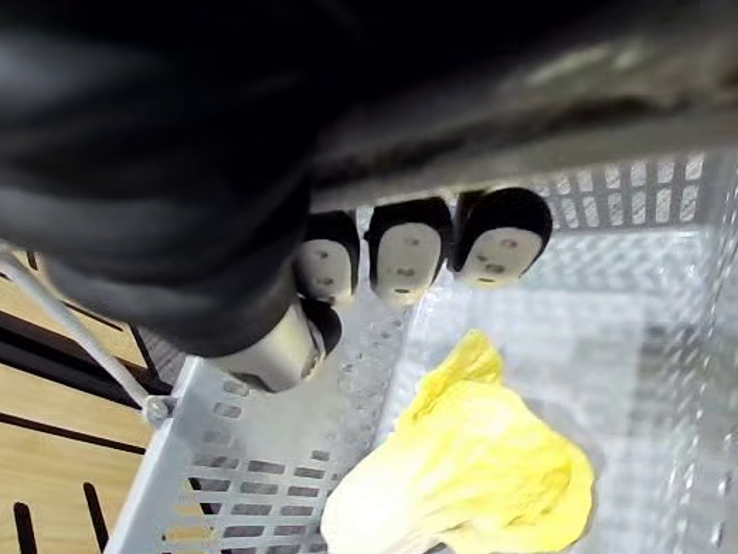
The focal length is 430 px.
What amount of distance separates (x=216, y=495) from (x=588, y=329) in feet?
0.814

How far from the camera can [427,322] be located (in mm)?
350

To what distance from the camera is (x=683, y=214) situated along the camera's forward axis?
0.914 ft

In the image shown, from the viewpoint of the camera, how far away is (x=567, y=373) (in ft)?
0.934

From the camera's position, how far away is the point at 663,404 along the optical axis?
9.99 inches

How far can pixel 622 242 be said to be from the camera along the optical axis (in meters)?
0.301

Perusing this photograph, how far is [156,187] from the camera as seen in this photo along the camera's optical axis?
50mm

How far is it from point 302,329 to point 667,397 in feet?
0.814

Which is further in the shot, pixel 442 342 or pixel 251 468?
pixel 442 342

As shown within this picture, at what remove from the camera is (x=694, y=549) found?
15.5 centimetres

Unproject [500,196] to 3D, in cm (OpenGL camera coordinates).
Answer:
(3.0, 1.9, -10.6)

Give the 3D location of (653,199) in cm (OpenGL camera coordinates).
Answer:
(16.5, 4.4, -27.3)

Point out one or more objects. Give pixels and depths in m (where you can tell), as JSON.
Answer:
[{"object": "clear basket", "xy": [676, 315]}, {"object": "basket handle", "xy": [564, 81], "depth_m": 0.049}]

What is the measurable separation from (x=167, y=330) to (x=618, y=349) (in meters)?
0.283

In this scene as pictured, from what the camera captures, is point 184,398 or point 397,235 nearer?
point 397,235

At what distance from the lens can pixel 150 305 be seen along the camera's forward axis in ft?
0.207

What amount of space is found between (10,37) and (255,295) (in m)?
0.042

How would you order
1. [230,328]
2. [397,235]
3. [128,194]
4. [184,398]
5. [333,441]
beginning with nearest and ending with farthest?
[128,194] < [230,328] < [397,235] < [184,398] < [333,441]
